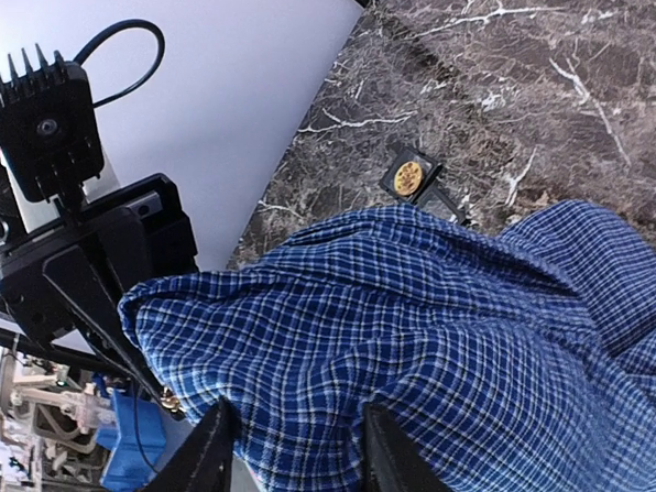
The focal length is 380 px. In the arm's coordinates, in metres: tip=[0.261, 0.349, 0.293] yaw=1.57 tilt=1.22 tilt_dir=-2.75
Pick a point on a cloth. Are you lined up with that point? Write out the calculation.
Cloth: pixel (308, 332)
Where the gripper would land if lowered straight down: (298, 419)
Offset right in the image: about 0.002 m
Offset up in the image: about 0.026 m
Image right, in the arm's axes = (cos(yaw), sin(yaw)) = (cos(1.57), sin(1.57)) = (0.001, 1.000)
Image up, in the arm's axes = (-sin(yaw), cos(yaw)) = (-1.000, 0.001)
Move = offset right * image right + offset up * image up = 0.002 * (0.001, 1.000) + 0.026 * (-1.000, 0.001) = (-0.026, 0.002) m
Target = tip + move = (0.261, 0.349) + (-0.026, 0.002) = (0.235, 0.351) m
Distance to move = sqrt((-0.026)^2 + 0.002^2) = 0.026 m
Lined up (within 0.02 m)? 0.026 >= 0.02, so no
